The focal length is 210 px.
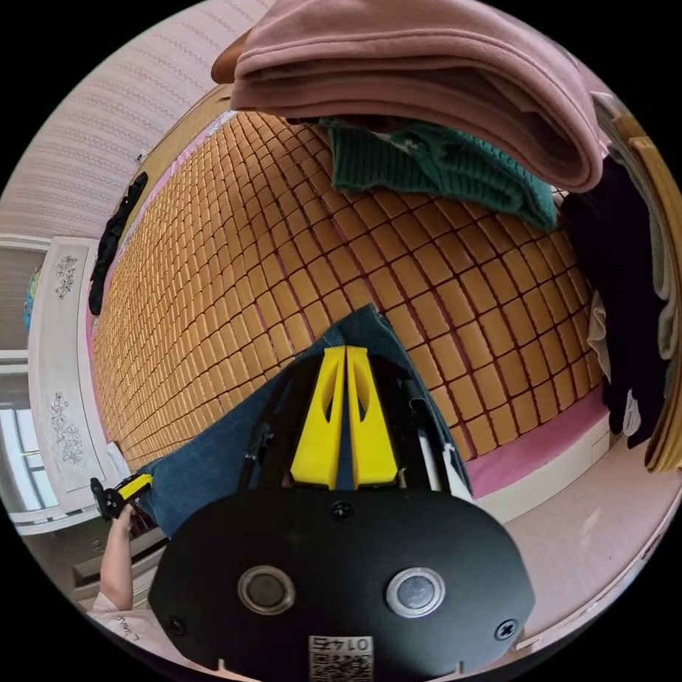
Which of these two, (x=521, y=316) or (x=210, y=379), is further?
(x=210, y=379)

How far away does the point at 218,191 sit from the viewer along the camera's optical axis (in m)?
0.26

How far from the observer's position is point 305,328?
0.638ft

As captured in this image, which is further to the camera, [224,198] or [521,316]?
[224,198]

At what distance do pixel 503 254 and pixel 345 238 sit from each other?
0.14m

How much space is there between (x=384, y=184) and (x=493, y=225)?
10.4 centimetres

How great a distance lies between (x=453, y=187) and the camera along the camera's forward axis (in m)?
0.13

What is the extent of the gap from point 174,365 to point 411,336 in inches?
13.85

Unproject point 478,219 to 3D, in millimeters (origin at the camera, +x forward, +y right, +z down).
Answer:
(142, 121, -109)

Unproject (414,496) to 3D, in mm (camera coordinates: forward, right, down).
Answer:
(44, 20, 41)

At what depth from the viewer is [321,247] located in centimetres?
19.2

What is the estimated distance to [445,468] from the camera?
56 millimetres

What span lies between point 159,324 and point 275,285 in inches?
11.62

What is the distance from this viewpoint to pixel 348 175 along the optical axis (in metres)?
0.16

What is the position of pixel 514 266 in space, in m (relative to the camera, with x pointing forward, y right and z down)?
(0.132, 0.146, -0.064)

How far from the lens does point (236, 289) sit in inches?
8.96

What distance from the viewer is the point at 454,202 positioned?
0.488 feet

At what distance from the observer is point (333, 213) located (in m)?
0.19

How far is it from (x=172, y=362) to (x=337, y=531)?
1.219 ft

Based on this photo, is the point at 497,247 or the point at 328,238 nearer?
the point at 497,247
